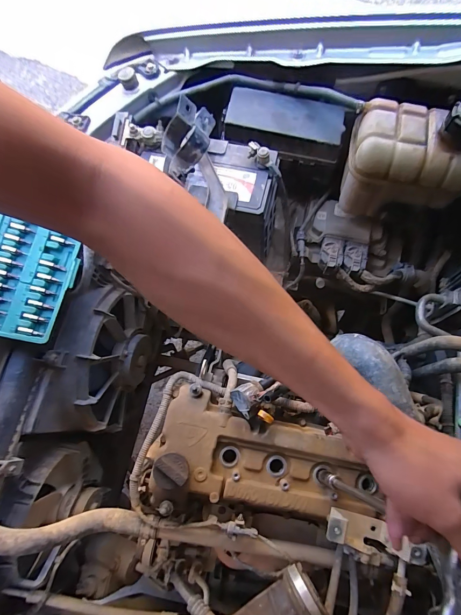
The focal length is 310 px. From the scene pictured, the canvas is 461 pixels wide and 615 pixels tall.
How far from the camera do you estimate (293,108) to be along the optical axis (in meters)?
0.612

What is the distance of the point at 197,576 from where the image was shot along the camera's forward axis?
1.767 feet

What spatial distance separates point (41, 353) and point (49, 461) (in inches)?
8.43

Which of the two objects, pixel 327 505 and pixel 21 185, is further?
pixel 327 505

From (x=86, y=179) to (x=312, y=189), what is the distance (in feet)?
1.867

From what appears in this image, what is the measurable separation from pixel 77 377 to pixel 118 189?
1.486 feet

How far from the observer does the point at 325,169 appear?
0.622 meters

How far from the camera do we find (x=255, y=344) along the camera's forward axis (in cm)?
22.1

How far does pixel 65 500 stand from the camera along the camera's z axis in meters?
0.581

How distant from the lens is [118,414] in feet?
2.308

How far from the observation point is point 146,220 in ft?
0.694

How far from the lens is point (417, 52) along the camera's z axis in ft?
1.834

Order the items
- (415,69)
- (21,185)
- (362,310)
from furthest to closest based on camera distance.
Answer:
1. (362,310)
2. (415,69)
3. (21,185)

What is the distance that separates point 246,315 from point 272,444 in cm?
35.7

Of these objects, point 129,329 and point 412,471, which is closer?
point 412,471

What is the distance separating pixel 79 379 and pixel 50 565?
0.354 metres

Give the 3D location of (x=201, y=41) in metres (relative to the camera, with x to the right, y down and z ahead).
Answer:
(-0.045, -0.465, 0.643)

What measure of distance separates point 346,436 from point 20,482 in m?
0.564

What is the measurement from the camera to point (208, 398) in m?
0.526

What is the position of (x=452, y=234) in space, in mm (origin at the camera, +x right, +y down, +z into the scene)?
(485, -148, 660)

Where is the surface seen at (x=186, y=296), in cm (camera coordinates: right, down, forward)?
(-2.9, -0.4, 22.5)

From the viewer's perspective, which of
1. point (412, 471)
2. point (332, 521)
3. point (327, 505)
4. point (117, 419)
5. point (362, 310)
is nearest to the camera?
point (412, 471)

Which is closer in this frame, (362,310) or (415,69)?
(415,69)
